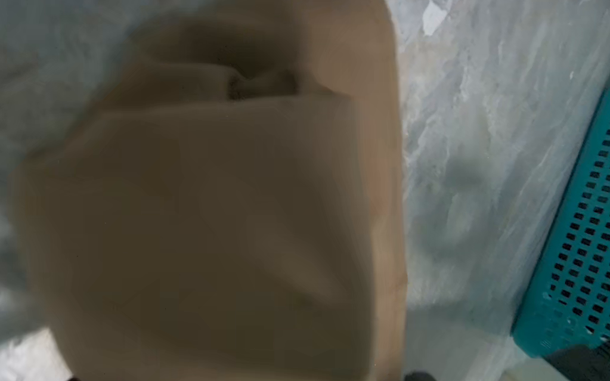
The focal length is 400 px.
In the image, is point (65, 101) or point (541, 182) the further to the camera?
point (541, 182)

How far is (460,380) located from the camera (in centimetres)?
39.0

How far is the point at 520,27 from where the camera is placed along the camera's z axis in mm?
255

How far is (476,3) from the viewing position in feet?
0.682

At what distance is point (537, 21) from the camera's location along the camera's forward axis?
0.272 meters

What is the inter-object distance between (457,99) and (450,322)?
17.0cm

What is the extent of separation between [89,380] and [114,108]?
0.057 meters

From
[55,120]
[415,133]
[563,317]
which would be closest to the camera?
[55,120]

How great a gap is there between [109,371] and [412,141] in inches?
6.39

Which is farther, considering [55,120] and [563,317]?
[563,317]

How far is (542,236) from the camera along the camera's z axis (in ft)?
1.482

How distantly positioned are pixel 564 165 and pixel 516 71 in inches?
8.04

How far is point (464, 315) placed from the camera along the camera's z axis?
0.344m

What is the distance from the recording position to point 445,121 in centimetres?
22.1

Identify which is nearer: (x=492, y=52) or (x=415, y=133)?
(x=415, y=133)

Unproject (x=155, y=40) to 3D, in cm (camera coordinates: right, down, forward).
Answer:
(-3.8, -3.5, 9.4)

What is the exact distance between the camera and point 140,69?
92 mm

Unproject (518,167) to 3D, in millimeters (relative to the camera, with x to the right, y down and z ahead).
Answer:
(158, -18, 330)

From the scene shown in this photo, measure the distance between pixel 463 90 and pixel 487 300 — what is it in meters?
0.214

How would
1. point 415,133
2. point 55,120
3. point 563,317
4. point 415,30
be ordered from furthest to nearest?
point 563,317 > point 415,133 > point 415,30 > point 55,120

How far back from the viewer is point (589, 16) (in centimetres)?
34.7

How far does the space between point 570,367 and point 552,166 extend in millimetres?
247

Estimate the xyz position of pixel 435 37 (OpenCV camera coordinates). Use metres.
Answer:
(0.058, -0.066, 0.190)
